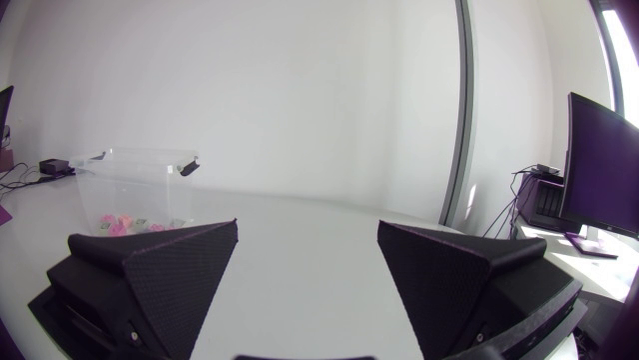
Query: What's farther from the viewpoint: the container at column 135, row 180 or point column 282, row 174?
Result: point column 282, row 174
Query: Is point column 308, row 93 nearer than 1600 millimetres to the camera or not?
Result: yes
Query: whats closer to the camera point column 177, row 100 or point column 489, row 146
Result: point column 177, row 100
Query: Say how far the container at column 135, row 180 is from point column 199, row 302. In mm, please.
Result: approx. 363 millimetres
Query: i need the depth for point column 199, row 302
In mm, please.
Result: approx. 63 millimetres
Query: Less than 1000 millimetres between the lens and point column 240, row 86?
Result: yes
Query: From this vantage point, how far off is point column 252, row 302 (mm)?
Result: approx. 286 millimetres
